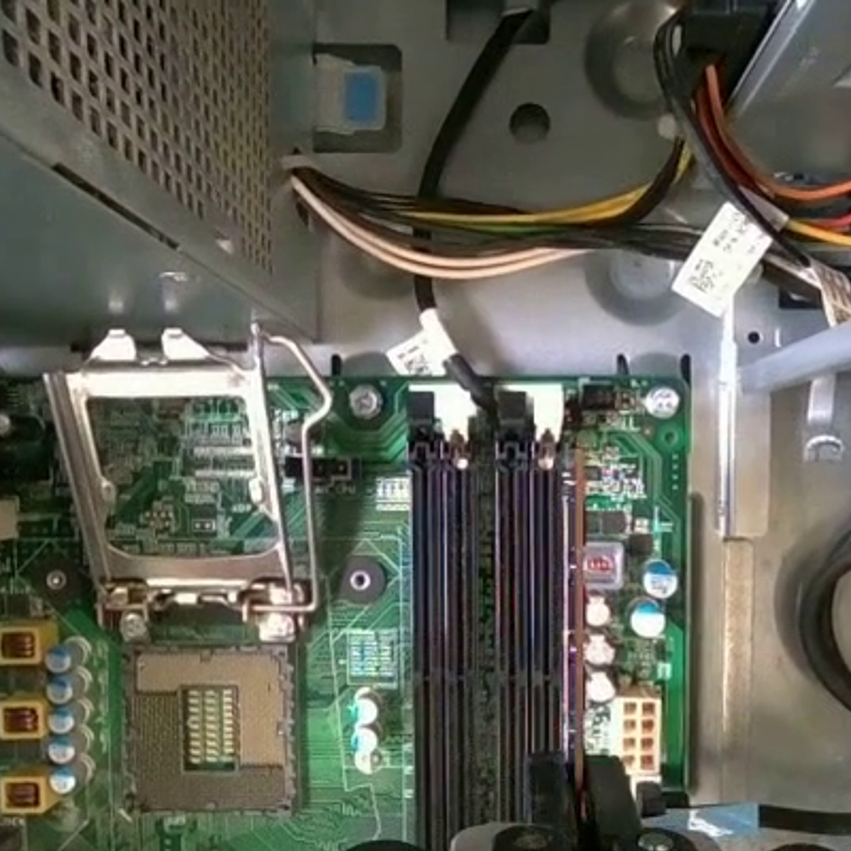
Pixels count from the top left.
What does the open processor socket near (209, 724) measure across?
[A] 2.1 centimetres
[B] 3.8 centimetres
B
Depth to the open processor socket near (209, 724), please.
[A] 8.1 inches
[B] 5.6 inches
A
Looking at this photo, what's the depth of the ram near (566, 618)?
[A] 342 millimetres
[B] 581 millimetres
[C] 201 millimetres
C
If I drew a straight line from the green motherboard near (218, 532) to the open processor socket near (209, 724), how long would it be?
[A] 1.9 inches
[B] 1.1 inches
A
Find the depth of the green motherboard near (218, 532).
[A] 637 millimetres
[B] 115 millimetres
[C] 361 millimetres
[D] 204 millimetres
D
